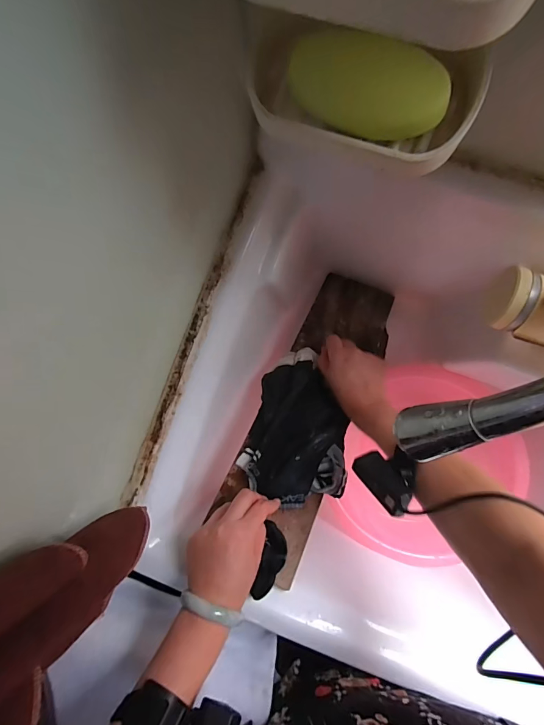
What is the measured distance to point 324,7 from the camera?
0.152 m

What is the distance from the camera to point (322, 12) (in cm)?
15.4

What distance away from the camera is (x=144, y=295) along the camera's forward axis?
40.2cm

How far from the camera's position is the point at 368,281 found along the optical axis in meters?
0.687

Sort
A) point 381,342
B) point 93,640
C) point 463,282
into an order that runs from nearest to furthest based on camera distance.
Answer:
point 93,640 → point 463,282 → point 381,342

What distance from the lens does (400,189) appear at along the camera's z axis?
0.539m

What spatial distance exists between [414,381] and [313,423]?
0.184 m

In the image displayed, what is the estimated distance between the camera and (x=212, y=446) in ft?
1.740

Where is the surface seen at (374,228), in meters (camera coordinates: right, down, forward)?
(0.164, -0.215, 0.602)

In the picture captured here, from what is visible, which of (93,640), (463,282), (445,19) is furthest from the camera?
(463,282)

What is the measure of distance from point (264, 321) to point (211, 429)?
0.184 m

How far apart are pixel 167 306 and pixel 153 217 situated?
95mm

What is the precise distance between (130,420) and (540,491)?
578mm

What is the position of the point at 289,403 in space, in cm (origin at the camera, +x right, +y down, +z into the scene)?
(2.5, 5.9, 54.0)

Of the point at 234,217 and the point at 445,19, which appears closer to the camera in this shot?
the point at 445,19

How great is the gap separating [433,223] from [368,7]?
450mm

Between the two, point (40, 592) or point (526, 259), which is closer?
point (40, 592)

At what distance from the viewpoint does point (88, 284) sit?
0.351 m

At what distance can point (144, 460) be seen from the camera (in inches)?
18.00

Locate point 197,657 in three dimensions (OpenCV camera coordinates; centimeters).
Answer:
(-7.1, 27.9, 35.5)

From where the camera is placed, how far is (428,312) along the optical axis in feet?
2.122

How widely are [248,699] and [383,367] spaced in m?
0.426

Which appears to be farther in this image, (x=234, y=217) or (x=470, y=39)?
(x=234, y=217)
